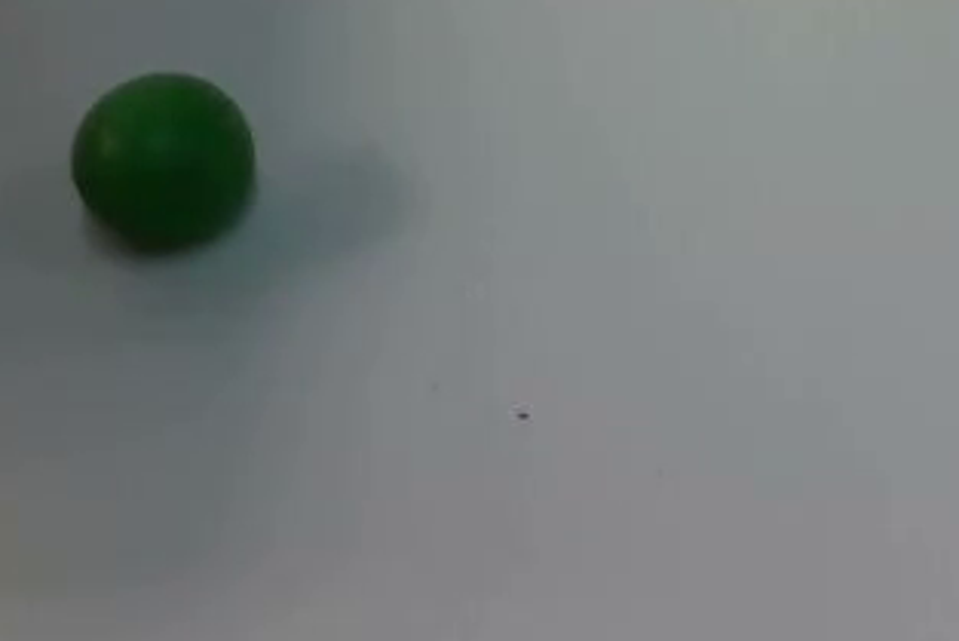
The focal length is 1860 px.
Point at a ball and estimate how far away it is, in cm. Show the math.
Location: (166, 161)
Opposite edges: (72, 164), (255, 164)
Apparent size = 255 - 72 = 183 px
Real size ≈ 4.3 cm
Depth = focal length · real size / apparent size = 1860 · 4.3 / 183 = 43.7 cm
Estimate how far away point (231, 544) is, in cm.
42.5
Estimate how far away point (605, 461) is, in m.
0.433
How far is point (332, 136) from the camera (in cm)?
50.5
